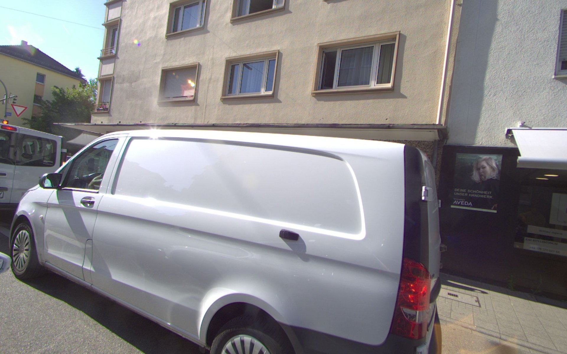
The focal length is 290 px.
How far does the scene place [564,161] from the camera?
4.27 meters

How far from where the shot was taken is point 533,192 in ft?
41.8

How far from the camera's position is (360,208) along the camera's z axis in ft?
5.05

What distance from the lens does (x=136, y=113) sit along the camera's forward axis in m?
13.2

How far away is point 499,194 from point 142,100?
13.4 meters

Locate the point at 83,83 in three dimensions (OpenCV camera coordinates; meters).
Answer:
(-29.31, -14.20, 42.45)

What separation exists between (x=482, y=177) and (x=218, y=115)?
822 centimetres

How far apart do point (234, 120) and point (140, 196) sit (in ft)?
26.1

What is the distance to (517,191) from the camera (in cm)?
599

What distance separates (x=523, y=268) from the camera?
5824 mm

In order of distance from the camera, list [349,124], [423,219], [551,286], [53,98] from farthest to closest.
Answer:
[53,98] > [349,124] > [551,286] > [423,219]

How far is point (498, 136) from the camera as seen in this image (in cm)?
625

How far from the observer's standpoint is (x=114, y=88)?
47.0 feet

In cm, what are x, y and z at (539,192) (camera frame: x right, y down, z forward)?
(1105, 30, 1263)

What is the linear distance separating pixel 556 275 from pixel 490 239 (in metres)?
1.17

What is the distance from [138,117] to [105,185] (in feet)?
38.5

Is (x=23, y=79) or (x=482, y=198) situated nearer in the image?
(x=482, y=198)

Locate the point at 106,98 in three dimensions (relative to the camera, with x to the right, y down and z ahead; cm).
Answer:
(-926, -430, 1513)

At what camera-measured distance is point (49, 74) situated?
38808mm

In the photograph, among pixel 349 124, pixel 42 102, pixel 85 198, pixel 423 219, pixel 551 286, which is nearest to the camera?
pixel 423 219

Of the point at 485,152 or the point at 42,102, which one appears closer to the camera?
the point at 485,152

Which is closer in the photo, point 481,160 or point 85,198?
point 85,198

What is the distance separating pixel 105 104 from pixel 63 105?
26.7 m
